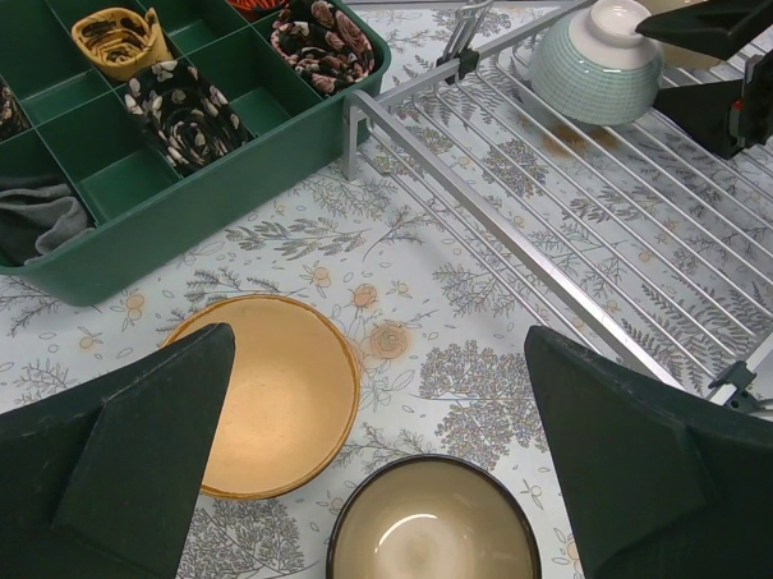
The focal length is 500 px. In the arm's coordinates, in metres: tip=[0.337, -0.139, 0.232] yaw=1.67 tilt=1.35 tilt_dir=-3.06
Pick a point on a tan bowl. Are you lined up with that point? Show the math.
Tan bowl: at (293, 396)
Going straight down, the gripper lands at: (353, 446)
Offset right in the image ≈ -0.037 m
Offset up in the image ≈ 0.016 m
Image right, in the arm's axes = (cos(yaw), sin(yaw)) = (cos(1.67), sin(1.67)) = (-0.099, 0.995)
Image up, in the arm's axes = (-sin(yaw), cos(yaw)) = (-0.995, -0.099)
Move = offset right × image right + offset up × image up = -0.037 × (-0.099, 0.995) + 0.016 × (-0.995, -0.099) = (-0.012, -0.038) m
Goal = tip + move = (0.337, -0.139) + (-0.012, -0.038) = (0.325, -0.177) m
Length of the move = √((-0.012)² + (-0.038)²) = 0.040 m
Lined up (within 0.02 m)? 0.040 ≥ 0.02, so no
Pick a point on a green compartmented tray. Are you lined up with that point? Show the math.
Green compartmented tray: at (153, 214)
Going straight down, the gripper lands at: (353, 446)
Offset right in the image ≈ -0.132 m
Offset up in the image ≈ 0.123 m
Image right, in the arm's axes = (cos(yaw), sin(yaw)) = (cos(1.67), sin(1.67)) = (-0.099, 0.995)
Image up, in the arm's axes = (-sin(yaw), cos(yaw)) = (-0.995, -0.099)
Move = offset right × image right + offset up × image up = -0.132 × (-0.099, 0.995) + 0.123 × (-0.995, -0.099) = (-0.109, -0.144) m
Goal = tip + move = (0.337, -0.139) + (-0.109, -0.144) = (0.228, -0.283) m
Length of the move = √((-0.109)² + (-0.144)²) = 0.181 m
Lined up (within 0.02 m)? 0.181 ≥ 0.02, so no
